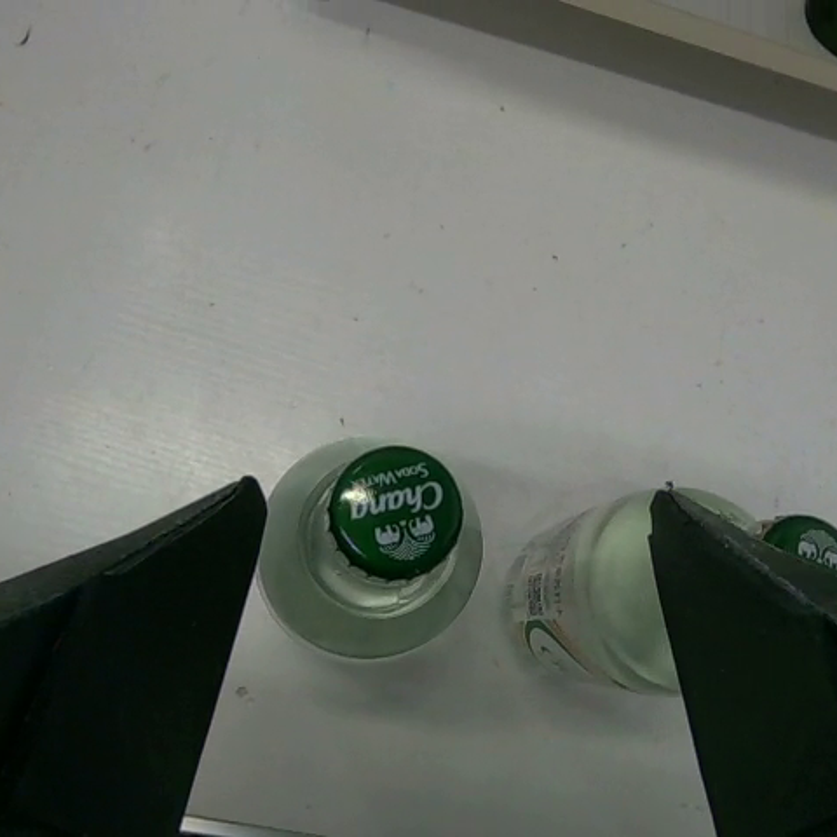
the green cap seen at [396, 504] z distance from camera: 135 mm
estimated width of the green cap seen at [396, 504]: 26 mm
